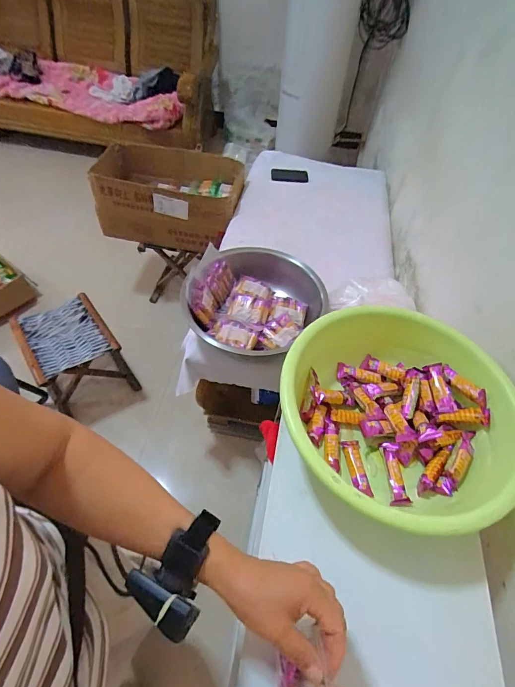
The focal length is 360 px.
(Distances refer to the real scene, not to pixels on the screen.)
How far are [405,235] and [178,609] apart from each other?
1.277 metres

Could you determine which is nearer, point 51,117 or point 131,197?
point 131,197

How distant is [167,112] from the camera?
2.086 m

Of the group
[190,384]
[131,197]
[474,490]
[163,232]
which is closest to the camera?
[474,490]

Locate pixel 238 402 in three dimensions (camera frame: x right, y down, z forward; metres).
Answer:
(-0.068, 0.216, 1.299)

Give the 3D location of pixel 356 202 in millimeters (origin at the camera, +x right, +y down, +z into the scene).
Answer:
(408, -575, 1486)

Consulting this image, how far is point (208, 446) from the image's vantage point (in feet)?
4.368

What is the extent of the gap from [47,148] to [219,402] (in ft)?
6.984

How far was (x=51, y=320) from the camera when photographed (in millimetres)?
1277

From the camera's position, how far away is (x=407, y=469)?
53.8 cm

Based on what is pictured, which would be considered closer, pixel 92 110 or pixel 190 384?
pixel 190 384

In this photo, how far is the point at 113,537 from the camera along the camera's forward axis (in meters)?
0.322

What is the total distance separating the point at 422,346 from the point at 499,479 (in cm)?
23.1

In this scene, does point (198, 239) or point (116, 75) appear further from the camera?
point (116, 75)

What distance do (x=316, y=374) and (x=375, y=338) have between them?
0.404 feet

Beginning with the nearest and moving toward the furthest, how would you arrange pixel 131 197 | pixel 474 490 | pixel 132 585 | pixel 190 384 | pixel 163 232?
pixel 132 585
pixel 474 490
pixel 190 384
pixel 131 197
pixel 163 232

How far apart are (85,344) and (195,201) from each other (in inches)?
24.88

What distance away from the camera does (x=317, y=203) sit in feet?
4.785

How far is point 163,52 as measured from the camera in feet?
7.342

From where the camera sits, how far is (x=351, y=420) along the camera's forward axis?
56.2 cm

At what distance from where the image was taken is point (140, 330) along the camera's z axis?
1.623 m

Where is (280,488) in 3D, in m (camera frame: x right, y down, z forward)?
(0.035, 0.217, 0.529)

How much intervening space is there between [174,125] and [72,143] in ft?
2.282
